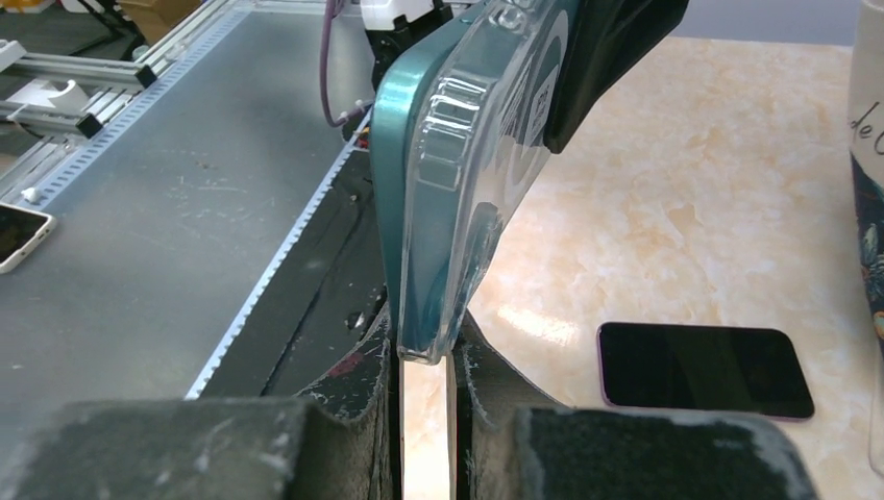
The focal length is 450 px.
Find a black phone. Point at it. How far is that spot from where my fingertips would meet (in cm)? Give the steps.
Where the fingertips would meet: pixel (430, 315), depth ≈ 14.9 cm
Black phone: pixel (726, 369), depth ≈ 34.1 cm
Forward = object depth - fingertip depth = 34.1 - 14.9 = 19.2 cm
Right of the fingertips ≈ 22.1 cm
Down from the fingertips ≈ 6.8 cm
Straight-line distance = √(forward² + right² + down²) = √(19.2² + 22.1² + 6.8²) = 30.1 cm
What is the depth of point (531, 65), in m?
0.11
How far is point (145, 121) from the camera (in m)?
0.64
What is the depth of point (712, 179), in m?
0.46
